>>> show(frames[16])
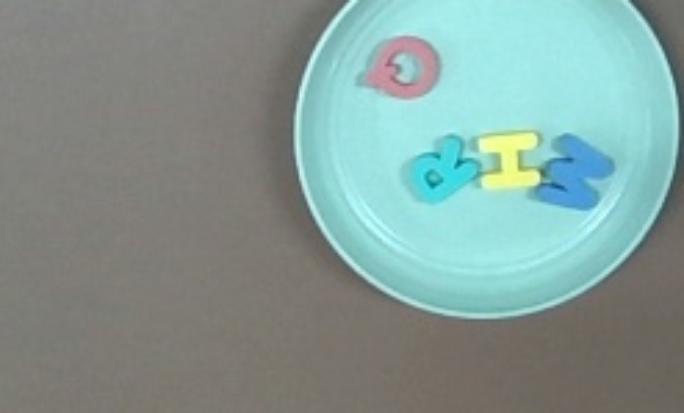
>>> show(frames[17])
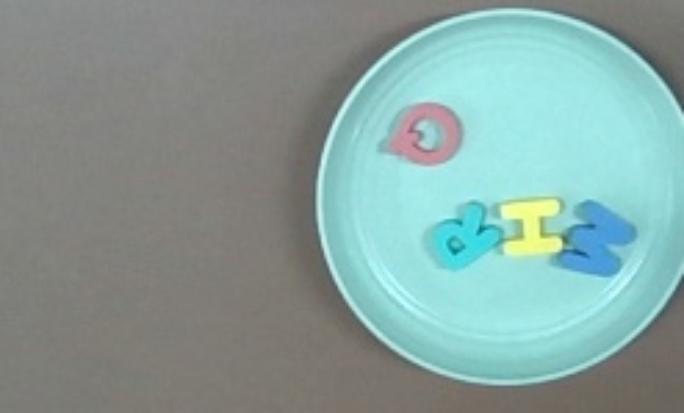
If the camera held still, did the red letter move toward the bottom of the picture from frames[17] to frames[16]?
No
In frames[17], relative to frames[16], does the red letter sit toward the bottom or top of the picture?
Bottom
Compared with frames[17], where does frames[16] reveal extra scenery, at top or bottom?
Bottom
